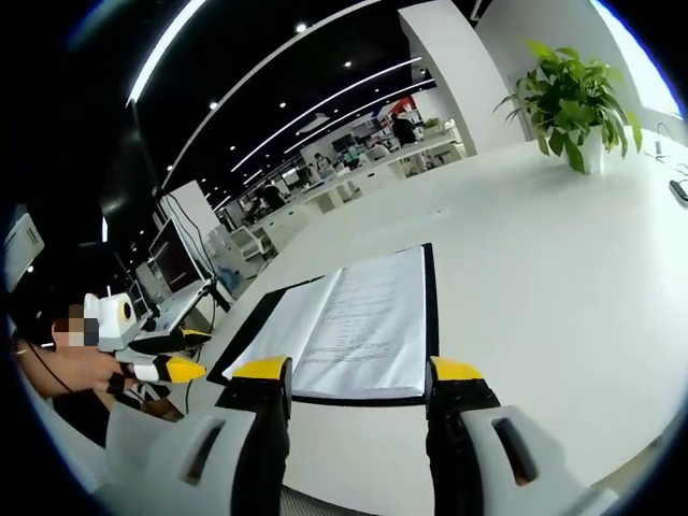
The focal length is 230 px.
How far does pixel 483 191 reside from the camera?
518 millimetres

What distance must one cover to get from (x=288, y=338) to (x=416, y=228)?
0.38 meters

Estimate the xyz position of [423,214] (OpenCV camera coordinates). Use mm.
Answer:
(187, -130, 578)

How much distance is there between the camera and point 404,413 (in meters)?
0.18

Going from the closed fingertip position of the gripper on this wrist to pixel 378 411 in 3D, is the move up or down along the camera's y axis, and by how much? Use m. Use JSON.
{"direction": "down", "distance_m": 0.092}

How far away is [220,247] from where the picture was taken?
3414 millimetres

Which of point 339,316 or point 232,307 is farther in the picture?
point 232,307

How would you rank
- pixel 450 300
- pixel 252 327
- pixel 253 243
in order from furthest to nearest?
pixel 253 243 → pixel 252 327 → pixel 450 300

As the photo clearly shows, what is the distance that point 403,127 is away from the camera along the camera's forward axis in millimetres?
3871

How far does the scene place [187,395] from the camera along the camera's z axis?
36.1 cm

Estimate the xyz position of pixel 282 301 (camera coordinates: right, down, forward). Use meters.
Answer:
(-0.176, 0.096, 0.541)

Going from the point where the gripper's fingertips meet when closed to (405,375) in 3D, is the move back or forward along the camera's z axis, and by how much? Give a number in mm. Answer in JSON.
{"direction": "forward", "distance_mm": 84}

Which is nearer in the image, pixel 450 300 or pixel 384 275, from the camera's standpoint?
pixel 450 300

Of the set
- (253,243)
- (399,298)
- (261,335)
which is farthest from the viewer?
(253,243)

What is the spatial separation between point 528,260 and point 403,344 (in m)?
0.22

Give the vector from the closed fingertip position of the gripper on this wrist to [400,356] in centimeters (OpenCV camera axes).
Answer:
(4.9, 4.2, 10.8)

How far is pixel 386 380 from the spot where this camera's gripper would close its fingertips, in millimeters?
113

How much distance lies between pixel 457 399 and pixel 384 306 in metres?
0.26

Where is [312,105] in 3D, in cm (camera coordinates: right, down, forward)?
(-93.3, -360.1, 424.0)

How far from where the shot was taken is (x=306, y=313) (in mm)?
423

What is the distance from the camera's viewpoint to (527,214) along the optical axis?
1.112 ft

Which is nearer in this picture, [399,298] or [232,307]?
[399,298]

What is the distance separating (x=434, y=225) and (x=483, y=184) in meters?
0.25

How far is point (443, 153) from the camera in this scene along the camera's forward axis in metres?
3.47

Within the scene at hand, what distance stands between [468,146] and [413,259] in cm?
280.6

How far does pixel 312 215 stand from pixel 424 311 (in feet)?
8.90

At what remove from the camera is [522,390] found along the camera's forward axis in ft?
0.44
